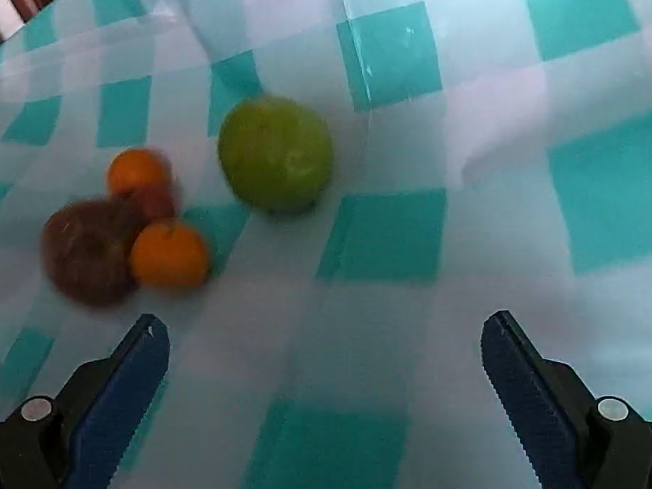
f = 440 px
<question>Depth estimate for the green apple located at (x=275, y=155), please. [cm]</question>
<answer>Approx. 21.0 cm.</answer>
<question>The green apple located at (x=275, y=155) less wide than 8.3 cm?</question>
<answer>Yes.</answer>
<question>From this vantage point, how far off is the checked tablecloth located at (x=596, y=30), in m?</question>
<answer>Approx. 0.178 m.</answer>
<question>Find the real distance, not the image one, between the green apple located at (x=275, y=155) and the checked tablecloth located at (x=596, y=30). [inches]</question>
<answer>Approx. 6.9 in.</answer>
